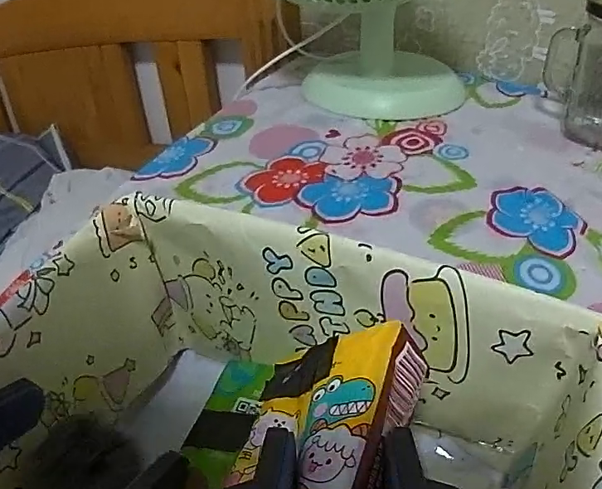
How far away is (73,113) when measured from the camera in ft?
2.901

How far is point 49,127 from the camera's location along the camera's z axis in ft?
3.022

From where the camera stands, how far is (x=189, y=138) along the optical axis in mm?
475

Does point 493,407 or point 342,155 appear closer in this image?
point 493,407

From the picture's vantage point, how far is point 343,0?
40.6 cm

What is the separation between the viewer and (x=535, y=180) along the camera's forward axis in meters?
0.386

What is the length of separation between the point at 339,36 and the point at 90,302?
550 mm

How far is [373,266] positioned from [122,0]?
0.716m

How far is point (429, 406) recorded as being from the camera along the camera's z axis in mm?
186

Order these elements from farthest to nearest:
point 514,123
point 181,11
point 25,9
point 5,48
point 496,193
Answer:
point 5,48 > point 25,9 > point 181,11 > point 514,123 > point 496,193

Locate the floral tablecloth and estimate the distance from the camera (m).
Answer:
[515,219], 0.344 m

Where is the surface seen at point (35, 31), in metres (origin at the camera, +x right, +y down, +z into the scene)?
(-0.490, -0.408, 0.796)

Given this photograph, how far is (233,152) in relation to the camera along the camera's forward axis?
44.4 cm

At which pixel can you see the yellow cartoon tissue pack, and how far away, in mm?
(342, 435), 113 mm

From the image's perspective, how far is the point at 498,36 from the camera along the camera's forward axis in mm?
546

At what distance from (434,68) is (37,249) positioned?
0.466m

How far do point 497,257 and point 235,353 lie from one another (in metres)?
0.183

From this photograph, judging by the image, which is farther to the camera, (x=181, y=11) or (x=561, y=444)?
(x=181, y=11)

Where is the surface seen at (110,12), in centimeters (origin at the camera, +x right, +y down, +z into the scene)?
(-30.1, -37.3, 71.2)
